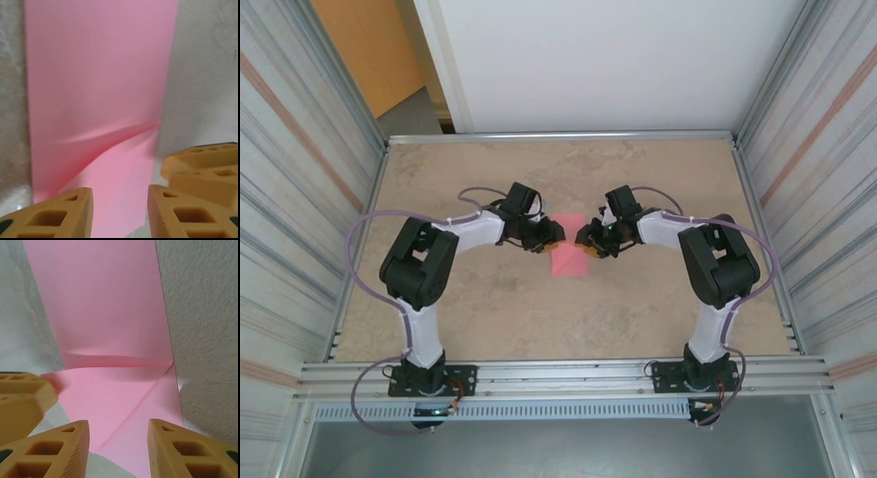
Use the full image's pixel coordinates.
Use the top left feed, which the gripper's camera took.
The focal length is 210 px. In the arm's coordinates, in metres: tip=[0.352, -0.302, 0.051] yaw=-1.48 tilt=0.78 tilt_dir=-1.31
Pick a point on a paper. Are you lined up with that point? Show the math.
Paper: at (98, 89)
Where the gripper would land if lowered straight down: (79, 167)
Error right in the picture ≈ 0.013 m
Error up in the picture ≈ 0.043 m
Picture right, in the arm's axes = (cos(yaw), sin(yaw)) = (cos(-1.48), sin(-1.48)) = (0.091, -0.996)
Picture up, in the arm's axes = (-sin(yaw), cos(yaw)) = (0.996, 0.091)
Move = error right × picture right + error up × picture up = 0.013 × (0.091, -0.996) + 0.043 × (0.996, 0.091) = (0.044, -0.009) m
New position = tip + move = (0.352, -0.302) + (0.044, -0.009) = (0.396, -0.311) m
Length of the move = √(0.044² + (-0.009)²) = 0.045 m
Lined up (within 0.02 m)? 0.045 ≥ 0.02, so no
